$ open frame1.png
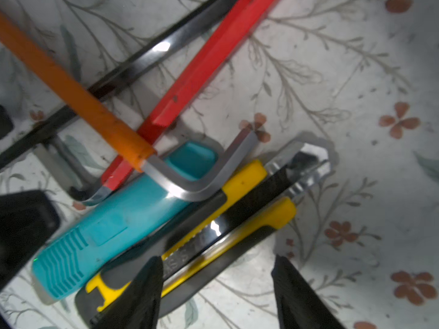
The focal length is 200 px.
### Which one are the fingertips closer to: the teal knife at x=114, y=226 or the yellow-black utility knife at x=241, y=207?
yellow-black utility knife

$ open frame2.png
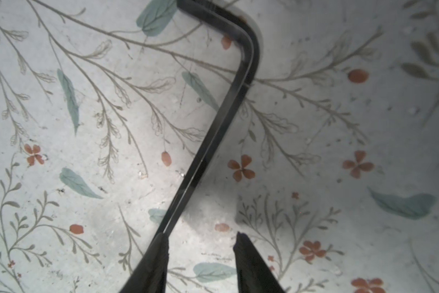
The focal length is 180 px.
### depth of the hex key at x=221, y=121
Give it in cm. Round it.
9

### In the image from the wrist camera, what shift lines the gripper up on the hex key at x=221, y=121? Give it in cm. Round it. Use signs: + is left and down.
-1, -5

